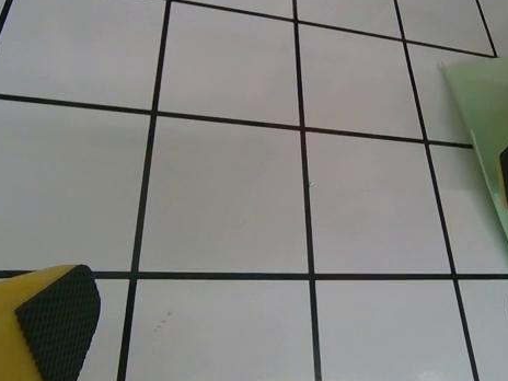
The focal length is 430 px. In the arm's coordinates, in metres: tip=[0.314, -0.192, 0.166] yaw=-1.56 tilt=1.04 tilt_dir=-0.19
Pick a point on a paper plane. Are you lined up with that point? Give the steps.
Paper plane: pixel (497, 101)
Spot straight below the gripper: (203, 346)
Error right in the picture ≈ 0.225 m
Error up in the picture ≈ 0.196 m
Picture right, in the arm's axes = (cos(yaw), sin(yaw)) = (cos(-1.56), sin(-1.56)) = (0.011, -1.000)
Picture up, in the arm's axes = (-sin(yaw), cos(yaw)) = (1.000, 0.011)
Move = error right × picture right + error up × picture up = 0.225 × (0.011, -1.000) + 0.196 × (1.000, 0.011) = (0.198, -0.223) m
Goal = tip + move = (0.314, -0.192) + (0.198, -0.223) = (0.512, -0.415) m
Distance to move = √(0.198² + (-0.223)²) = 0.298 m
Lined up (within 0.02 m)? 0.298 ≥ 0.02, so no
